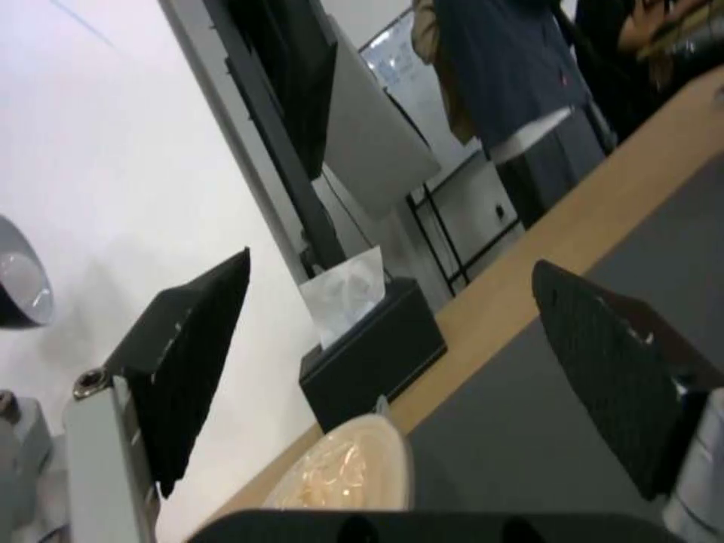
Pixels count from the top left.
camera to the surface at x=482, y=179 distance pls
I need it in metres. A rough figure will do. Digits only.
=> 3.0
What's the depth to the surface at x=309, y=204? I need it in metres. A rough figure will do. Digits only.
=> 0.8
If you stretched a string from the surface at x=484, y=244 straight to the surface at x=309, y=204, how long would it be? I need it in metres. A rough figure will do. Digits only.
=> 2.4
